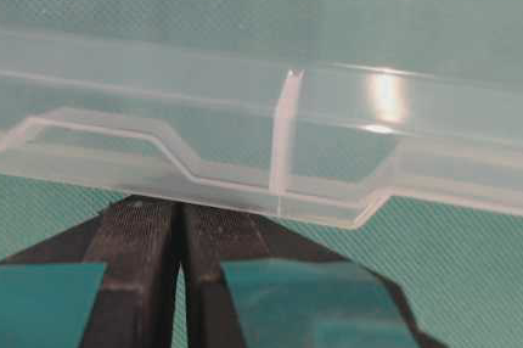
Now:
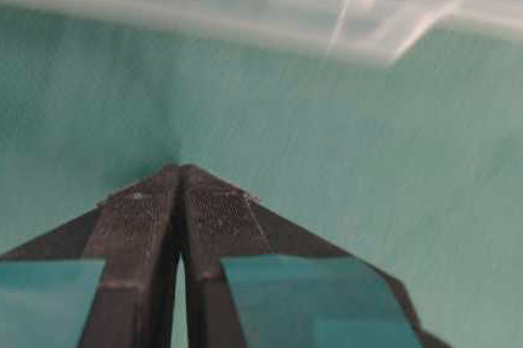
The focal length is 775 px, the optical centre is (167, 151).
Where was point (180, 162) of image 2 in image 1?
hidden
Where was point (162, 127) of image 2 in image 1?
hidden
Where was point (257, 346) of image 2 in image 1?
on the gripper
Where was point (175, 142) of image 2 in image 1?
hidden
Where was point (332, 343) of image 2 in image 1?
on the gripper
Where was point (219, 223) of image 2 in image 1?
on the gripper
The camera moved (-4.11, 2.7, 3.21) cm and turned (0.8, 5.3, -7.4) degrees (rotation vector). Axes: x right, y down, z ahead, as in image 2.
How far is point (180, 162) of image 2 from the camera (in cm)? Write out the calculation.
Match in image 1: hidden, so can't triangulate
Depth ≈ 16.8 cm
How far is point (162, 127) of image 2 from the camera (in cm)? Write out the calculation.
Match in image 1: hidden, so can't triangulate
Depth ≈ 16.5 cm
